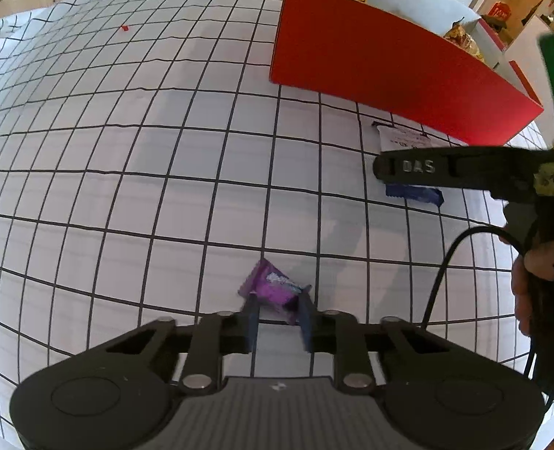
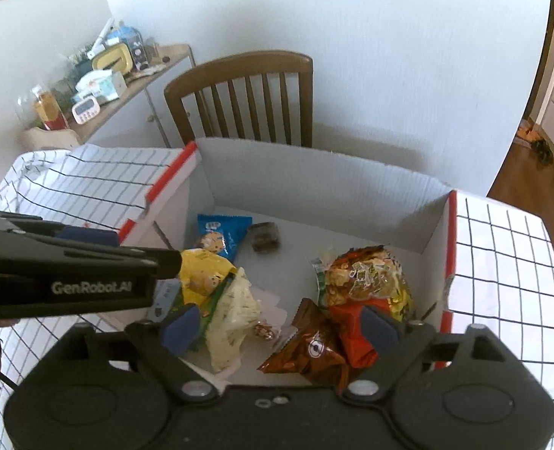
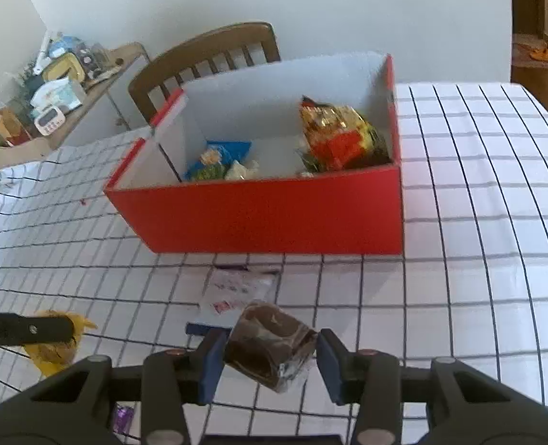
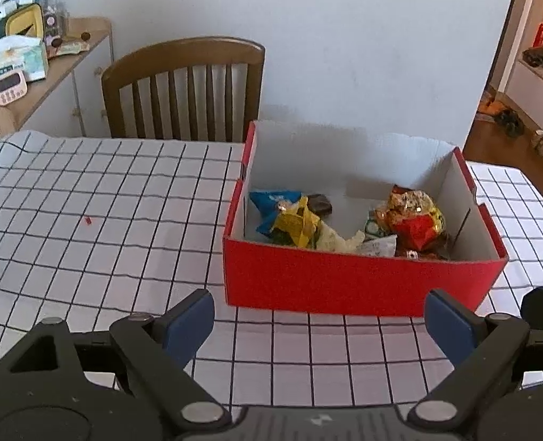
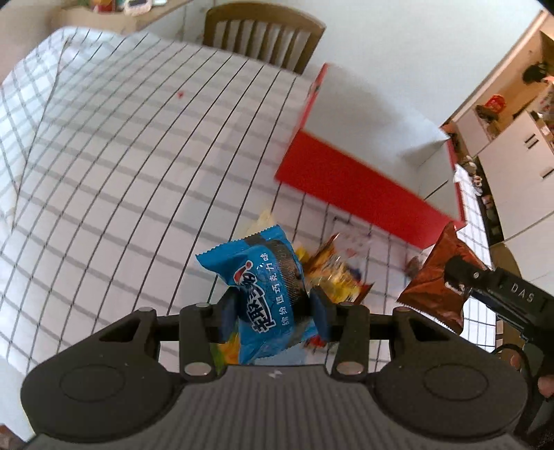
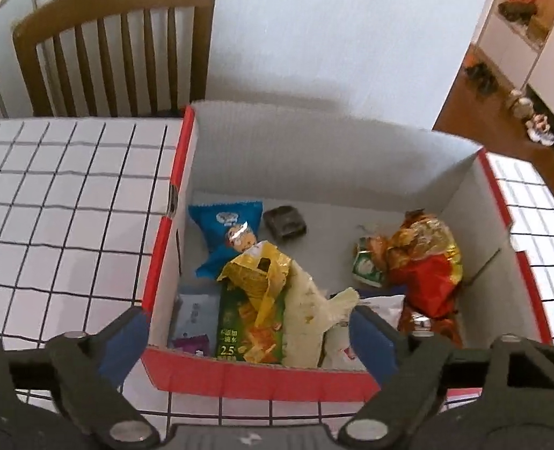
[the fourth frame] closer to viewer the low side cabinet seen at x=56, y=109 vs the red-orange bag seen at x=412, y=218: the red-orange bag
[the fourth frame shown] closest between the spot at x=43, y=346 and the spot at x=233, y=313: the spot at x=43, y=346
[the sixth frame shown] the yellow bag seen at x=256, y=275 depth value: 275 millimetres
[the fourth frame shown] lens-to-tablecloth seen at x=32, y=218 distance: 498 millimetres
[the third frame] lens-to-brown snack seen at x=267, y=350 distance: 130 millimetres
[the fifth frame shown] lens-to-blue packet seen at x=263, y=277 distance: 128 millimetres
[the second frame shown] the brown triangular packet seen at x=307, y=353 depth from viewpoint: 208 millimetres
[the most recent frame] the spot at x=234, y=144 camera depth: 353 millimetres
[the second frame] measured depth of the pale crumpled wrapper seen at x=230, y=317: 231 millimetres
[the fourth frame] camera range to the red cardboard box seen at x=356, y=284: 375 millimetres
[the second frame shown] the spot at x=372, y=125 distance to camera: 1009 millimetres
